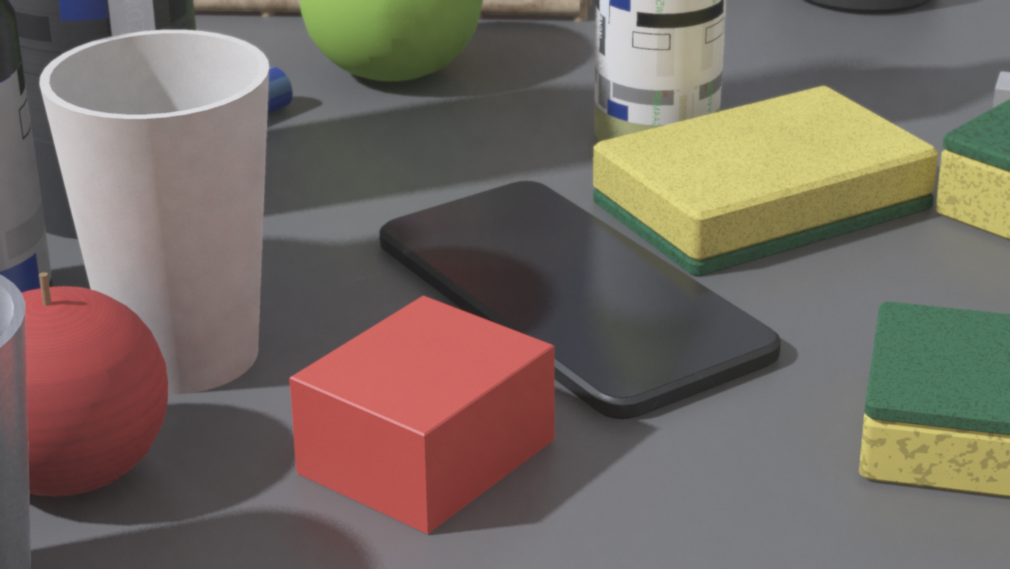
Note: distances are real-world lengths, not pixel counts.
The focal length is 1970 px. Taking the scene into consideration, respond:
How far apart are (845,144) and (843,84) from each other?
0.406 ft

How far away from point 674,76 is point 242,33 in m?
0.245

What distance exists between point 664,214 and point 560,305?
0.066m

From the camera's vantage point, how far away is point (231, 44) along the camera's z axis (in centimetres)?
65.7

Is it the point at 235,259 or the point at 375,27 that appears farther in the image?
the point at 375,27

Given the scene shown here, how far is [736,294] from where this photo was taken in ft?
2.360

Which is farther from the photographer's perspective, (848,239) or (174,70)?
(848,239)

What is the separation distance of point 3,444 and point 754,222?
0.317 meters

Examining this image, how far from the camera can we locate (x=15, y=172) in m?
0.667

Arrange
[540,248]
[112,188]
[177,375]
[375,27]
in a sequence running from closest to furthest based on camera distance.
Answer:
[112,188] < [177,375] < [540,248] < [375,27]

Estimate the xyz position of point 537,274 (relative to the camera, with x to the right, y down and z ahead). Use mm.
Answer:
(12, -4, 717)

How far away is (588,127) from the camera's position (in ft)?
2.784

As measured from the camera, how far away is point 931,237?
29.81 inches

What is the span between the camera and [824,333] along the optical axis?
27.33 inches

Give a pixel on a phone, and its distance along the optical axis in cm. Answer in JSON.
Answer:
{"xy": [581, 297], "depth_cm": 70.2}

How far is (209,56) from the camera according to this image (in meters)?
0.664

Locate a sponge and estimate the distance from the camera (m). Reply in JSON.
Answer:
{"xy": [762, 178], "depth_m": 0.744}

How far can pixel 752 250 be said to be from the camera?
0.738 meters

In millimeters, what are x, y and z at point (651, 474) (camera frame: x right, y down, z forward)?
(46, 60, 619)
